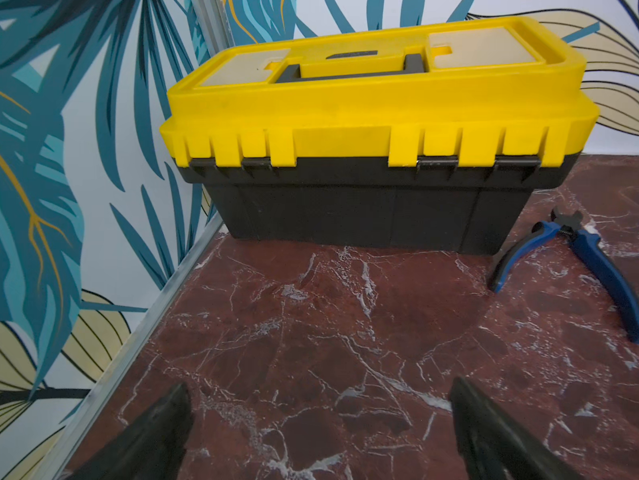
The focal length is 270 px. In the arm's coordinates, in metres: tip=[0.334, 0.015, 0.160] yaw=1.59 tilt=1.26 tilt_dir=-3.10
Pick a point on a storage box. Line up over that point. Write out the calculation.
Storage box: pixel (386, 137)
Going straight down, the gripper lands at: (335, 464)
Offset right in the picture ≈ 0.053 m
Offset up in the picture ≈ 0.168 m
Picture right, in the arm's axes = (cos(yaw), sin(yaw)) = (cos(1.59), sin(1.59)) = (-0.019, 1.000)
Picture up, in the arm's axes = (-sin(yaw), cos(yaw)) = (-1.000, -0.019)
Move = offset right × picture right + offset up × picture up = 0.053 × (-0.019, 1.000) + 0.168 × (-1.000, -0.019) = (-0.169, 0.050) m
Goal = tip + move = (0.334, 0.015) + (-0.169, 0.050) = (0.165, 0.065) m
Distance to move = √((-0.169)² + 0.050²) = 0.176 m
Already lined up (within 0.02 m)? 0.176 ≥ 0.02, so no
